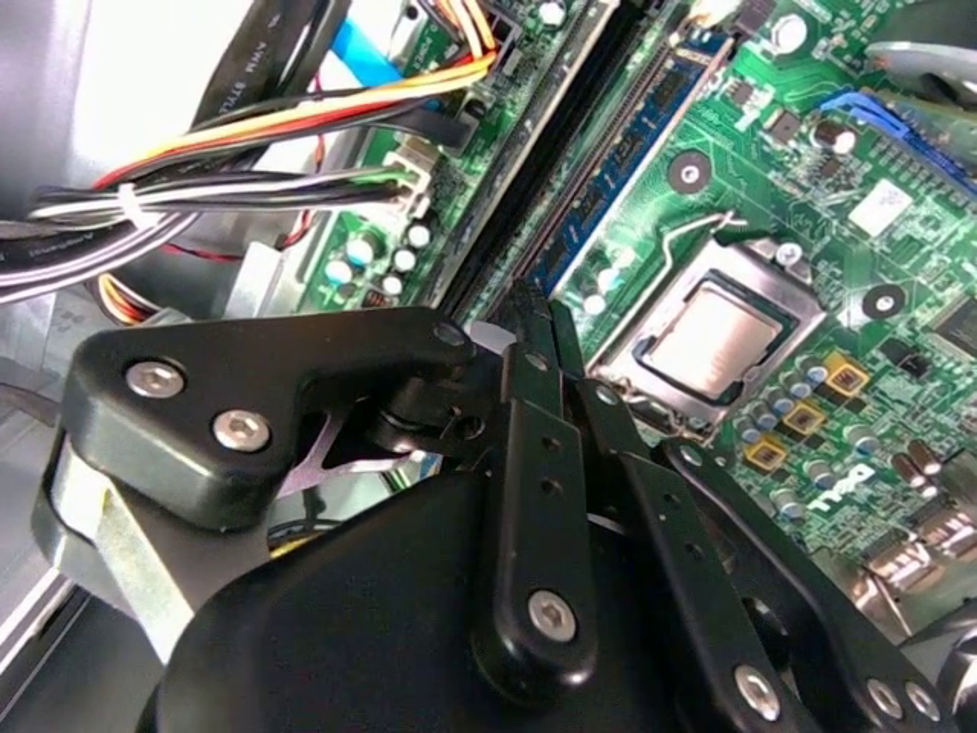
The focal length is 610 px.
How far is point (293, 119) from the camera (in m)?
0.117
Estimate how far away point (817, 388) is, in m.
0.198
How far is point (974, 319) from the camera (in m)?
0.183
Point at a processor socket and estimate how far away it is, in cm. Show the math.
Location: (704, 344)
Edge pixels: (649, 397), (774, 264)
Apparent span = √((774 − 649)² + (397 − 264)²) = 183 px
Actual span ≈ 5.6 cm
Depth = focal length × actual span ÷ apparent span = 610 × 5.6 ÷ 183 = 18.7 cm
